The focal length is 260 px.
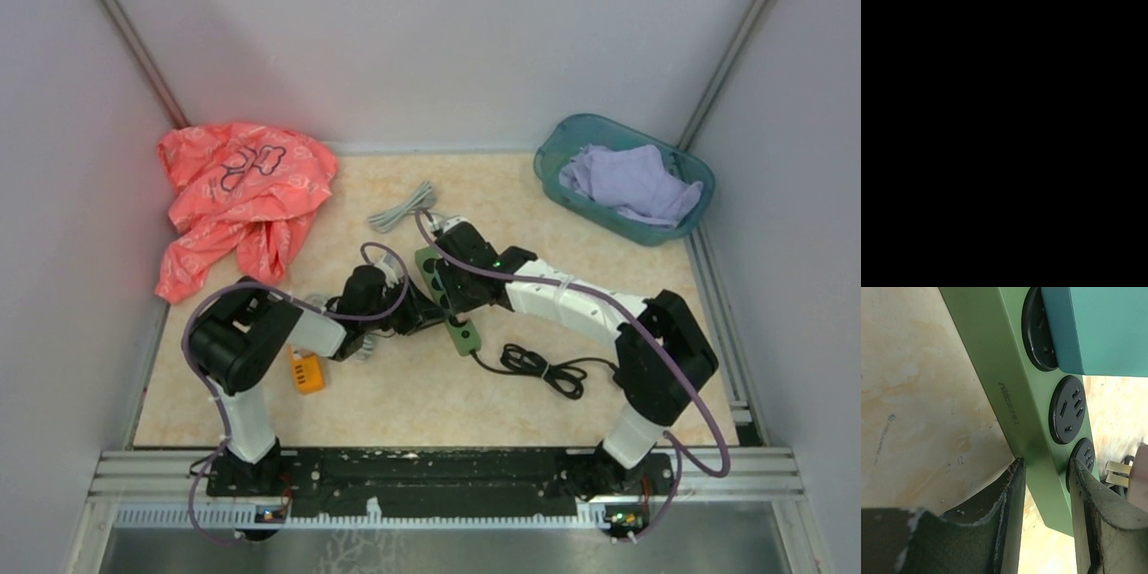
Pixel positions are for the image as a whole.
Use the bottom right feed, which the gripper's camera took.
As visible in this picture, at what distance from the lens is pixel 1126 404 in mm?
311

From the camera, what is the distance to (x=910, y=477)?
0.108 meters

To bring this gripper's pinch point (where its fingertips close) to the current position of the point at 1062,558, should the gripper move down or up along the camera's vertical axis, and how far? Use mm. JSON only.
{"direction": "down", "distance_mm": 102}

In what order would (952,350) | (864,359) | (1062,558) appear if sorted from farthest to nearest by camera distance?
(1062,558) > (952,350) > (864,359)

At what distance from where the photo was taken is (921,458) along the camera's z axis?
0.359 feet

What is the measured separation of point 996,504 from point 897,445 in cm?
4.5

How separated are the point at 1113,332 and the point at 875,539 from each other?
89mm

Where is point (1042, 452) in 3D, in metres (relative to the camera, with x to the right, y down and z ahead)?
(0.020, 0.011, 0.134)

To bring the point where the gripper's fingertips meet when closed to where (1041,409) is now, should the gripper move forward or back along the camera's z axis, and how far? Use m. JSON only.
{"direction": "back", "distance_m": 0.030}

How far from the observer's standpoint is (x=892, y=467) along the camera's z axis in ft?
0.334

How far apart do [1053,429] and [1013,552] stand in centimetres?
5.7

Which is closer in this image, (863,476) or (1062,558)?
(863,476)

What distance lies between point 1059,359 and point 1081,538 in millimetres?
72

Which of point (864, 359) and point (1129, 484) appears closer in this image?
point (864, 359)

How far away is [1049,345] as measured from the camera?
0.106 m

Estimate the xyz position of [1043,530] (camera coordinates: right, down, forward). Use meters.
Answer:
(0.031, 0.079, 0.200)

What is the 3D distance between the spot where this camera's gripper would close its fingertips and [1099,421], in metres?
0.128

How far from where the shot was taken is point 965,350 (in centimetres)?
11.6

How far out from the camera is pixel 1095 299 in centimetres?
8.3

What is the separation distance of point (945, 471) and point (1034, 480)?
2.41 inches

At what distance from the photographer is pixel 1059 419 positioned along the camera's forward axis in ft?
0.410

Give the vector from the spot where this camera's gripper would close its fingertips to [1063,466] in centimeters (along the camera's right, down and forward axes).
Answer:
(0.9, 0.1, -0.3)

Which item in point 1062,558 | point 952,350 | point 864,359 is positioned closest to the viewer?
point 864,359

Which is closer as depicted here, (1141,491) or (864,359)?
(864,359)

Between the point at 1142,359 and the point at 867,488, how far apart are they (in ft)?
0.349

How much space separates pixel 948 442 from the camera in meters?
0.118

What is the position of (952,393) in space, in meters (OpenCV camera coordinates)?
(-0.022, -0.016, 0.115)
